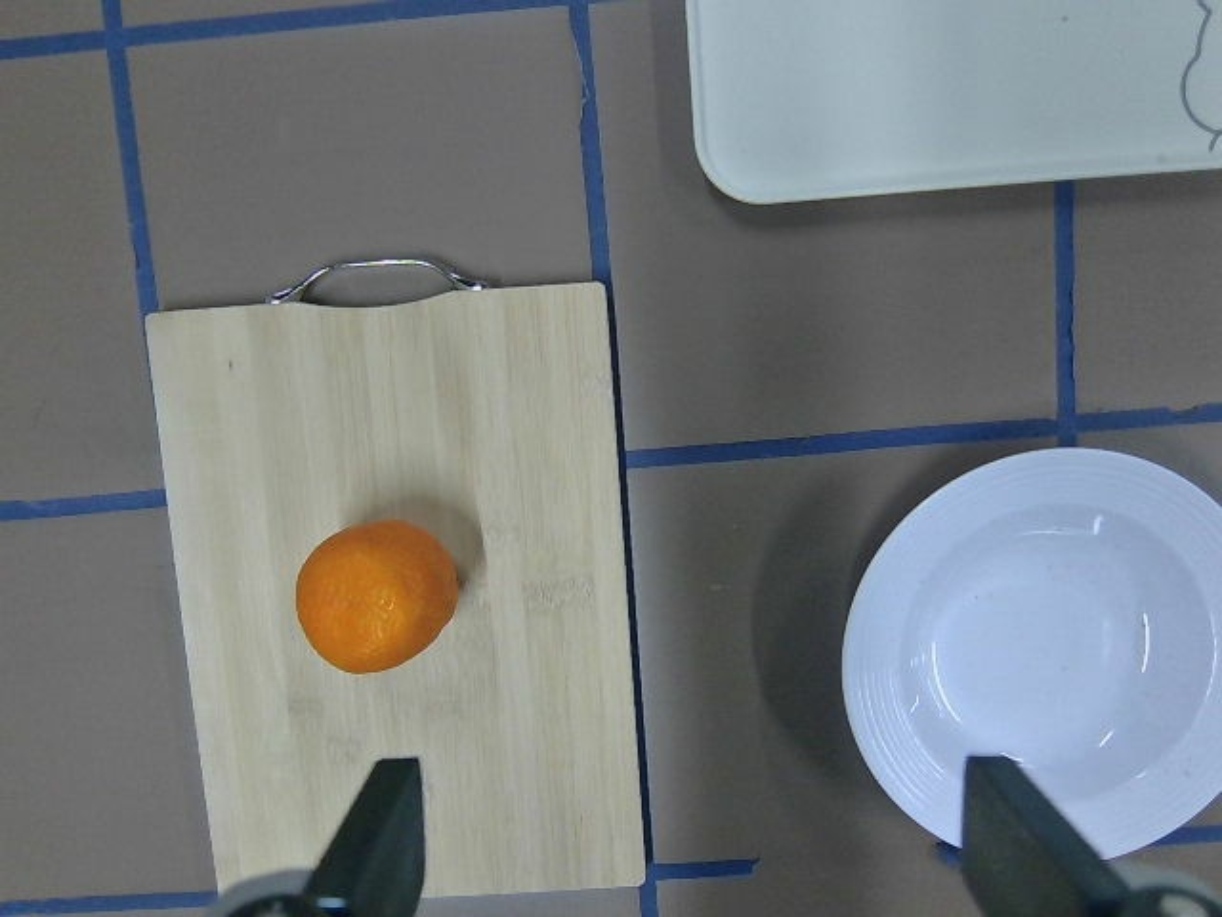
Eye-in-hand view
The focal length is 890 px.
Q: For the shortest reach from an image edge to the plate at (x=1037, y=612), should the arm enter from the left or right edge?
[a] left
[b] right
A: b
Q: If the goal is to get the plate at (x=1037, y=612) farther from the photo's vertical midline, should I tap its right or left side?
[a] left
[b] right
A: a
